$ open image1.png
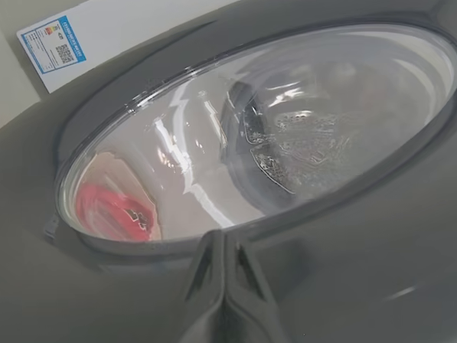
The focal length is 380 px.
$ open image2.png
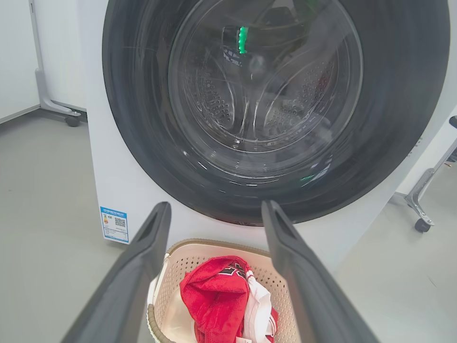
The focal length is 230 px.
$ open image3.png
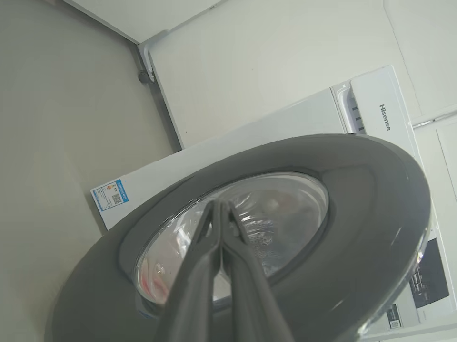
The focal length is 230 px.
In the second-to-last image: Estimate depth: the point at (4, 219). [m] 0.48 metres
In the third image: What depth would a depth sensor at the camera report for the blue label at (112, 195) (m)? 0.62 metres
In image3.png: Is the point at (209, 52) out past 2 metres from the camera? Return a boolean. false
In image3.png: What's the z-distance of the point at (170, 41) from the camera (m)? 1.11 metres
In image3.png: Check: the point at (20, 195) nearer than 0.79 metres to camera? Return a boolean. true
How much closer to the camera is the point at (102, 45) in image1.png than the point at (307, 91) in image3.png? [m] 0.46 metres
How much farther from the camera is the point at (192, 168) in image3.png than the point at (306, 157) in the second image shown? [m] 0.13 metres
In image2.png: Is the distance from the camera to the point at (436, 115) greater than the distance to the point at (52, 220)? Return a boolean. false
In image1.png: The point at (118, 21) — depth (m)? 0.49 metres
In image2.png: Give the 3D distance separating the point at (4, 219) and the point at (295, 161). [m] 0.64 metres
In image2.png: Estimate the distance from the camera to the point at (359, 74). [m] 0.34 metres
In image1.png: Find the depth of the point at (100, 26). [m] 0.50 metres
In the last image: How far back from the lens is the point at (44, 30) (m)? 0.58 metres
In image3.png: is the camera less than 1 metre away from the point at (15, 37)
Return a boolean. true
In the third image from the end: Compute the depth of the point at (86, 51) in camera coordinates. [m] 0.53 metres
